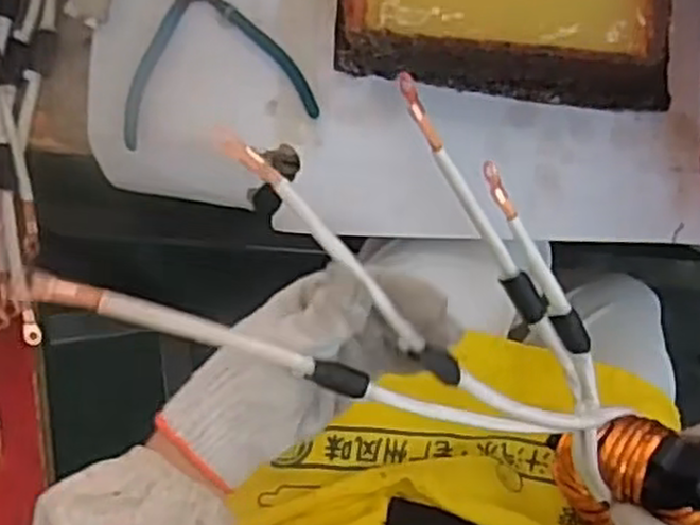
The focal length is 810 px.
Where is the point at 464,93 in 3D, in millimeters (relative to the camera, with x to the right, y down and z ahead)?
(83, -119, 582)

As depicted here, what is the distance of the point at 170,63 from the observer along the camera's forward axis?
0.593m

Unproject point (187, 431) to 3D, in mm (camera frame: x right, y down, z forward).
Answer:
(-79, 85, 418)

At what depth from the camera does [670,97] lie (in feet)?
1.810

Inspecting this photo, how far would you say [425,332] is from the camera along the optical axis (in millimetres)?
407

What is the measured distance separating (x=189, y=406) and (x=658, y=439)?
0.866ft

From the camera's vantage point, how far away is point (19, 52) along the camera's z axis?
629mm

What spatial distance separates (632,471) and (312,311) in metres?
0.209

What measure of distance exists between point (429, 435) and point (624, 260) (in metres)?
0.743

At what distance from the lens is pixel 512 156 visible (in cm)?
56.2

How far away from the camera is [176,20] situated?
1.955 feet

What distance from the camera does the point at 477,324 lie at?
0.597m

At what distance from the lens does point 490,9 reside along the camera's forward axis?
570mm

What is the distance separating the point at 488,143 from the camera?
0.569 m

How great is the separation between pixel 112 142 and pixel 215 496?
0.272 m

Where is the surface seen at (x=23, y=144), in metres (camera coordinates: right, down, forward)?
(-0.225, -0.081, 0.624)

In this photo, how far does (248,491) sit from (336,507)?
5.9 cm
